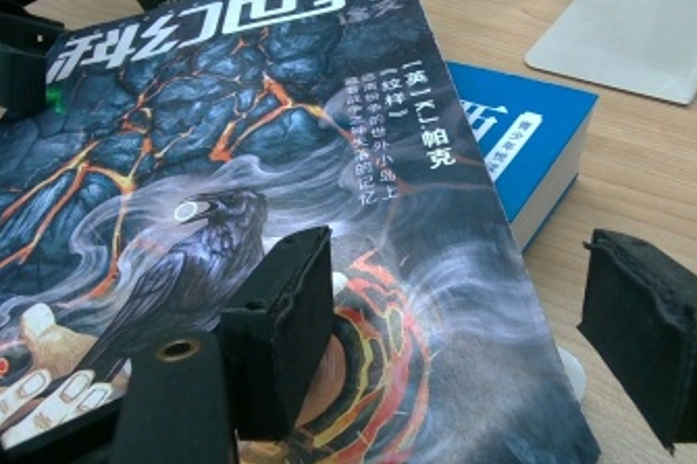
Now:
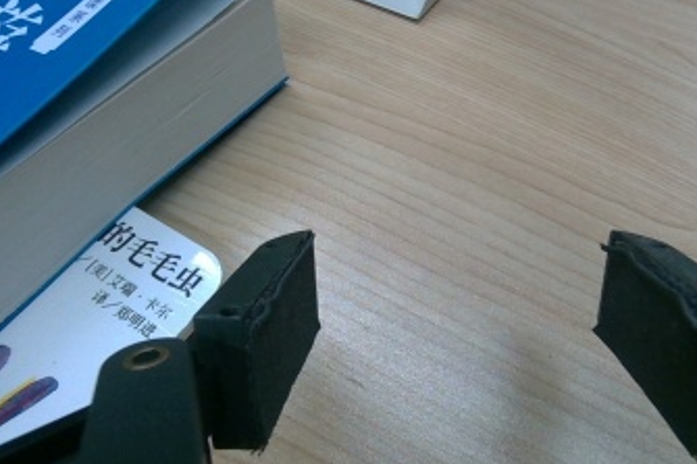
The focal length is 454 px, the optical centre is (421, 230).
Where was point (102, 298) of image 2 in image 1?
hidden
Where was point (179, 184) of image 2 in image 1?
hidden
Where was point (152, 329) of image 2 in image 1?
hidden
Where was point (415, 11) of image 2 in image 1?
[685, 97]
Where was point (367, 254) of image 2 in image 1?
out of view
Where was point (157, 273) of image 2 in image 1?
hidden
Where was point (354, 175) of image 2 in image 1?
hidden
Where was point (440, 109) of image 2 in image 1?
out of view
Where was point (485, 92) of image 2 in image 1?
out of view
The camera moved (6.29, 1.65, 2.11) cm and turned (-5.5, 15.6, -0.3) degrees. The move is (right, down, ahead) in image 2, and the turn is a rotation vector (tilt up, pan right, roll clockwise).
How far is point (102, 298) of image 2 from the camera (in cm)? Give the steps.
In image 1: hidden, so can't triangulate
Depth by eye ≈ 11.4 cm
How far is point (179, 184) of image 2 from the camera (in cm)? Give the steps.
In image 1: hidden, so can't triangulate
Depth by eye ≈ 14.6 cm
